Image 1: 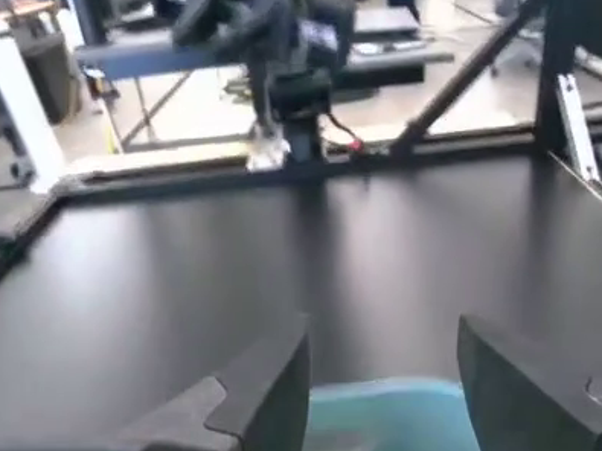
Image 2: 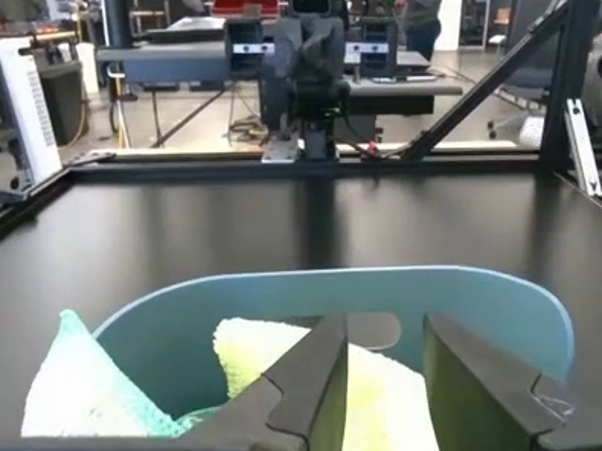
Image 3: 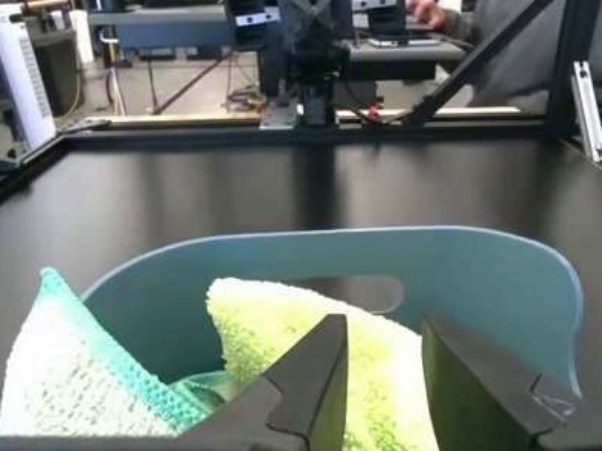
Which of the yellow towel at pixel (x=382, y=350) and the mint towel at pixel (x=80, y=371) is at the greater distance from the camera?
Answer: The yellow towel
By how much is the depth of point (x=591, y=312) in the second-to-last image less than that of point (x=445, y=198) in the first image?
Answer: 9.2 in
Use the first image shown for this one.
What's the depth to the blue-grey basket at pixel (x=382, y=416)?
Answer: 8.6 in
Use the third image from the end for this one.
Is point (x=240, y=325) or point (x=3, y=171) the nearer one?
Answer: Point (x=240, y=325)
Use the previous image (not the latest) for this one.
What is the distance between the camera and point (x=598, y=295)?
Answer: 15.9 in
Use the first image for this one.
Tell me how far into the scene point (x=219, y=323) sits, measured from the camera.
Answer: 18.0 in
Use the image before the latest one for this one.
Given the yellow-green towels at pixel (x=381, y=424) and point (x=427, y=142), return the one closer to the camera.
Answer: The yellow-green towels at pixel (x=381, y=424)
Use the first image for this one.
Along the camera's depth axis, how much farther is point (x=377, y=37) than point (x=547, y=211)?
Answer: 26.2 in
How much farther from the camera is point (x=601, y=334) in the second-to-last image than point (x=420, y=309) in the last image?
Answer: 5.0 in
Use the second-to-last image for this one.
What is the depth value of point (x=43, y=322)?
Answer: 15.8 in
